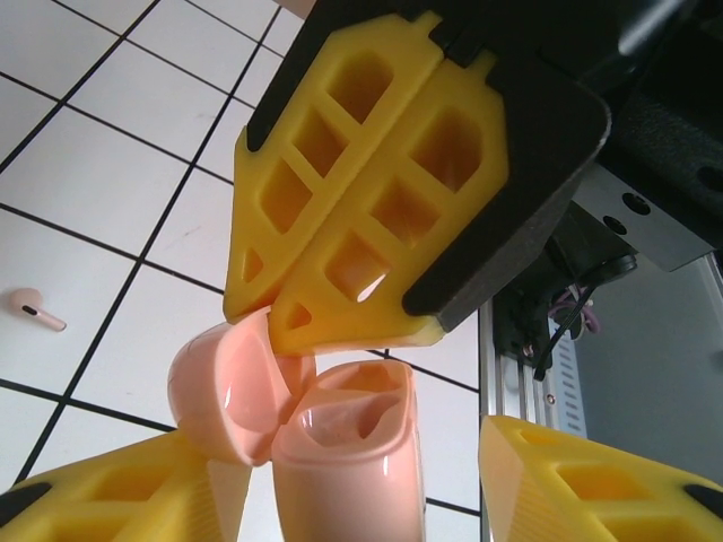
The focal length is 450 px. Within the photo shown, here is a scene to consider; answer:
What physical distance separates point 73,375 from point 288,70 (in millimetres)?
251

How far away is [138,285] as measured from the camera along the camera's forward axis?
29.7 centimetres

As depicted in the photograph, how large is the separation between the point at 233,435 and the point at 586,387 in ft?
1.696

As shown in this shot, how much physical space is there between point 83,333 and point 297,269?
0.246m

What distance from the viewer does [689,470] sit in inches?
18.30

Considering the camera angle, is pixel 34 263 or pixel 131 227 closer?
pixel 34 263

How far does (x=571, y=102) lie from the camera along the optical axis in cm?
5.8

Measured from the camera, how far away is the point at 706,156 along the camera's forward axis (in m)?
0.076

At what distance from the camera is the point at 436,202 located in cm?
6.8

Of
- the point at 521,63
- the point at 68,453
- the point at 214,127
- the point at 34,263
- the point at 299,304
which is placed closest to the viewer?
the point at 521,63

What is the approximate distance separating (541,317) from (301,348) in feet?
1.472

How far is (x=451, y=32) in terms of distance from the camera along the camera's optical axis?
6.6 cm

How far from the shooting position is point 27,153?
0.989 feet

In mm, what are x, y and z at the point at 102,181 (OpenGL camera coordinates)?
(-185, 66, -319)

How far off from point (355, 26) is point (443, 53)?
17 millimetres

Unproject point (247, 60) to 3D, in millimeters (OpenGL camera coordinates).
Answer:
(-115, 219, -457)

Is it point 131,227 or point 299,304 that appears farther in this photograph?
point 131,227

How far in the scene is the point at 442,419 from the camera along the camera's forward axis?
0.367m

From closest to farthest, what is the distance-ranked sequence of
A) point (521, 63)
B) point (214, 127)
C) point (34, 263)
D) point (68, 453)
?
point (521, 63) → point (68, 453) → point (34, 263) → point (214, 127)

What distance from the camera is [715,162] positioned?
7.6 centimetres

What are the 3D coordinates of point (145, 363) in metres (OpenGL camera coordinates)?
(-0.133, -0.056, -0.277)

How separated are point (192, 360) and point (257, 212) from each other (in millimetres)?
32

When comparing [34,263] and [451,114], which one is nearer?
[451,114]
